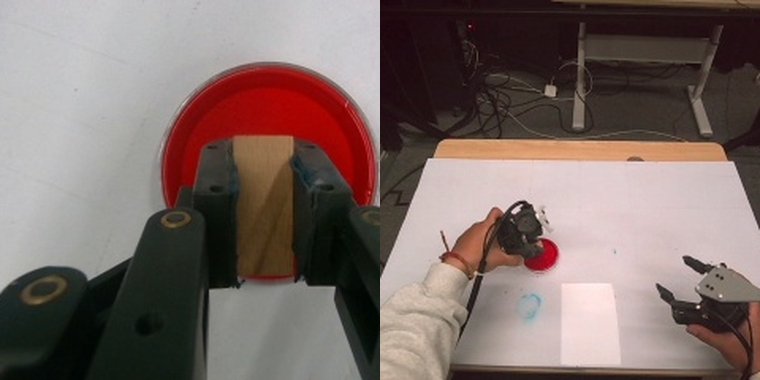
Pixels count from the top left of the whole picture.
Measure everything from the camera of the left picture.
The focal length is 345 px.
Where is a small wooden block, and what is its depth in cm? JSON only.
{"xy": [265, 208], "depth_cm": 8.5}
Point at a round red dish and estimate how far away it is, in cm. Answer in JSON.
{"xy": [269, 98], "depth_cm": 12.4}
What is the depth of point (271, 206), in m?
0.09
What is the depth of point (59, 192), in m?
0.15
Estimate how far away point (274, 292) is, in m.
0.14
